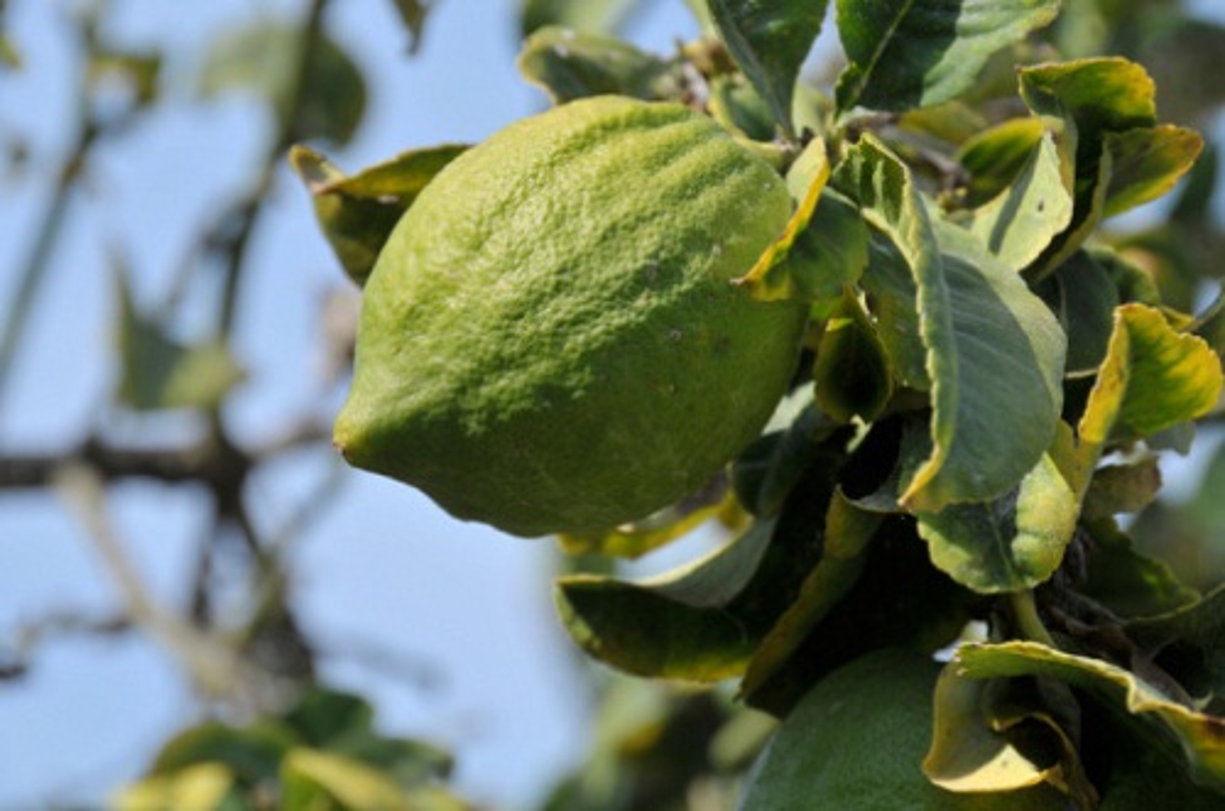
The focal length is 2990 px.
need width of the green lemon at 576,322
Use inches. 2.7 inches
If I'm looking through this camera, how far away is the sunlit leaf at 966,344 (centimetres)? 48.2 centimetres
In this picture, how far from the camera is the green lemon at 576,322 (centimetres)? 49.9 centimetres
